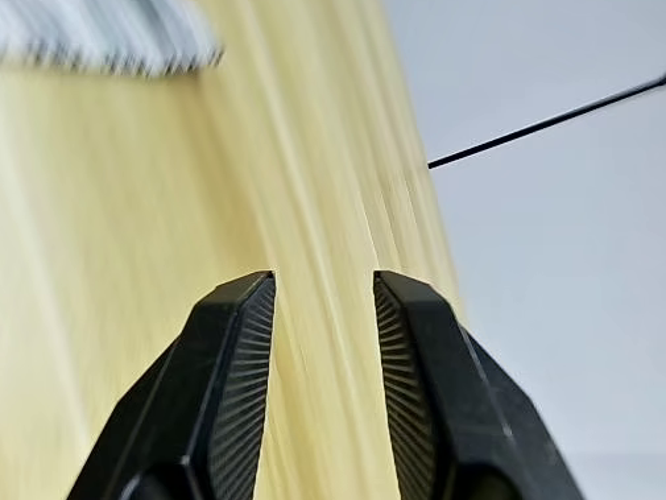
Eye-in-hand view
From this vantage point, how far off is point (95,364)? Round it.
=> 17cm
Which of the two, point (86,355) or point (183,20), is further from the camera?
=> point (183,20)
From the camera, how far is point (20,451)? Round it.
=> 13cm
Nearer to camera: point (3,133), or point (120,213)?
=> point (3,133)
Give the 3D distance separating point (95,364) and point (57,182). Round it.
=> 8cm
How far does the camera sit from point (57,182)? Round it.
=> 18cm
